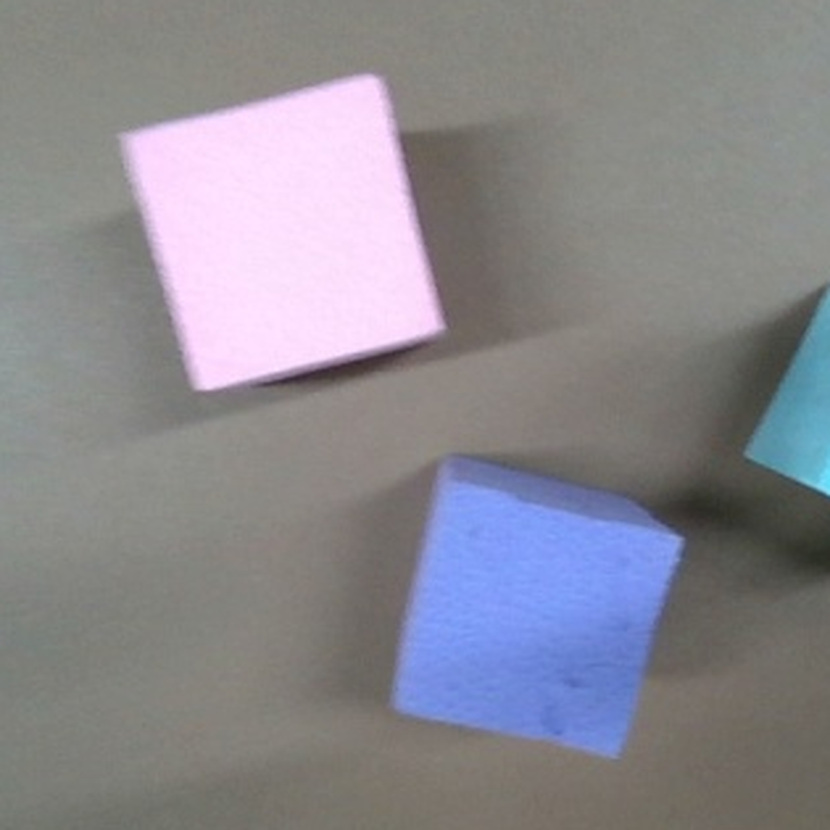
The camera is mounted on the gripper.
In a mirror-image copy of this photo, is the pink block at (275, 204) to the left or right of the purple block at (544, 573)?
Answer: Right.
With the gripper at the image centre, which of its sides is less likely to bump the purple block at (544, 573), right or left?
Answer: Left.
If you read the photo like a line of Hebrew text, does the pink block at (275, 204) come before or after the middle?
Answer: After.
